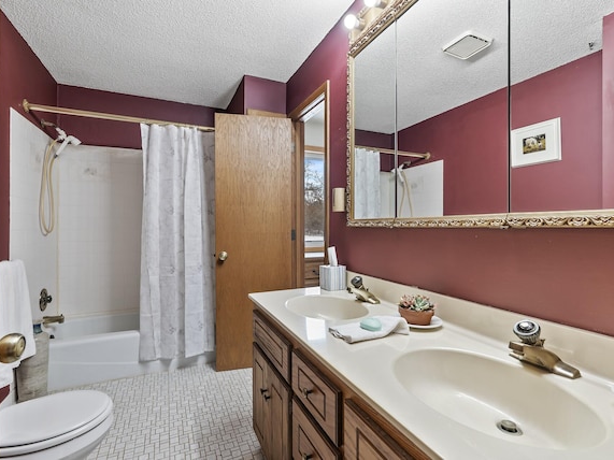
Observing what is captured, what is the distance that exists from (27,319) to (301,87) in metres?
2.36

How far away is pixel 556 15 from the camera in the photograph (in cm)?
82

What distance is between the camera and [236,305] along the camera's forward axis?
242 centimetres

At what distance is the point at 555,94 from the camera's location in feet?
2.71

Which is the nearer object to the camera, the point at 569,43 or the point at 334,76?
the point at 569,43

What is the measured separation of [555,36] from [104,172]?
336 centimetres

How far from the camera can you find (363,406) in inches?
27.0

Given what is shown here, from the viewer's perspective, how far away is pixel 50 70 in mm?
2487

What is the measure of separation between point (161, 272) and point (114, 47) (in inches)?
66.2

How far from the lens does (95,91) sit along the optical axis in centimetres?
287

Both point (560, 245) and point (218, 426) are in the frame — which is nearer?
point (560, 245)

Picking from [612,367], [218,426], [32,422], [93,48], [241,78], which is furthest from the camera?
[241,78]

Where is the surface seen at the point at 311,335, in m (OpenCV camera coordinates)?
(0.01, 0.34, 0.97)

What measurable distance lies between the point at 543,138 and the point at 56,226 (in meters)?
3.47

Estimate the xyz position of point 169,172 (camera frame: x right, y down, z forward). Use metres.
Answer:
(-1.12, -0.47, 2.47)

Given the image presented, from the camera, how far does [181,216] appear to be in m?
2.50

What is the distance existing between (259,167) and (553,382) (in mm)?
2170

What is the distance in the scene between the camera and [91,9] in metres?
1.77

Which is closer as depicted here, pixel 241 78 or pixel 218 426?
pixel 218 426

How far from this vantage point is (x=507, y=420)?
733 mm

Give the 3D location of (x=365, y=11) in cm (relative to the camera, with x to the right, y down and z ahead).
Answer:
(30, -114, 160)

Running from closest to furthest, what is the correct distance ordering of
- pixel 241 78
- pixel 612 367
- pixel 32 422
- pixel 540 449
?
pixel 540 449, pixel 612 367, pixel 32 422, pixel 241 78

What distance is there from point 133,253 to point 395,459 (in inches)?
123
